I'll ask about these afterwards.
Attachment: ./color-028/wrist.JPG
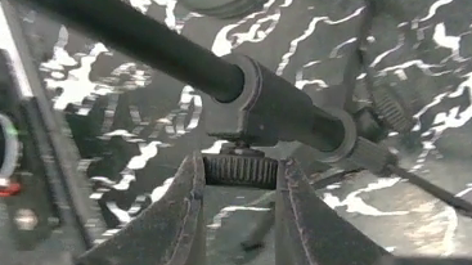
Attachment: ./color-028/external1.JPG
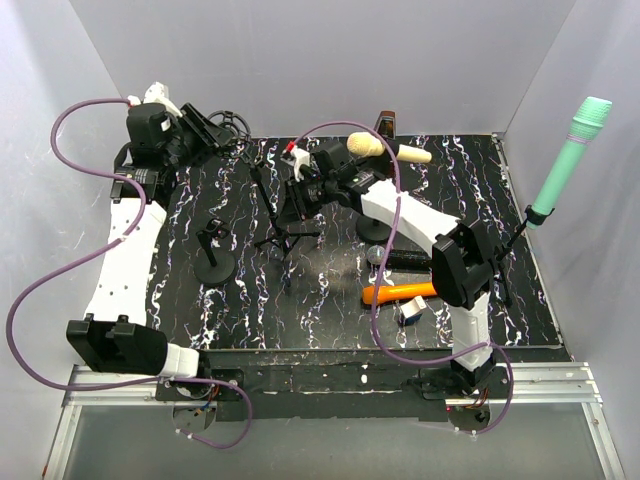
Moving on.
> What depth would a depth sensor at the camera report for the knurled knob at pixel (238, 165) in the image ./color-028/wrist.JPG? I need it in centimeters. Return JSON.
{"result_cm": 14}
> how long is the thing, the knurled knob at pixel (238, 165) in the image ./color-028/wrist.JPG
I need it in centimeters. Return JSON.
{"result_cm": 2}
